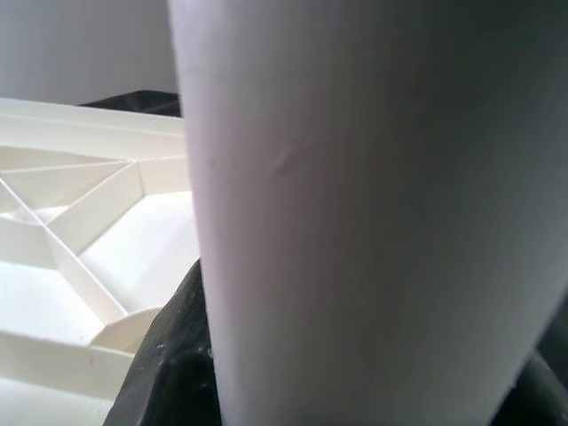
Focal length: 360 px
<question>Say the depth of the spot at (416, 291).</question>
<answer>about 50mm</answer>
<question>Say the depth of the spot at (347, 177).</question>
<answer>about 46mm</answer>
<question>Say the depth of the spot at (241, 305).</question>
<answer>about 58mm</answer>
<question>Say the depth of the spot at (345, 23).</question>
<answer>about 40mm</answer>
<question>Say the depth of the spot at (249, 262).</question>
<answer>about 55mm</answer>
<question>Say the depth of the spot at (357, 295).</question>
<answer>about 51mm</answer>
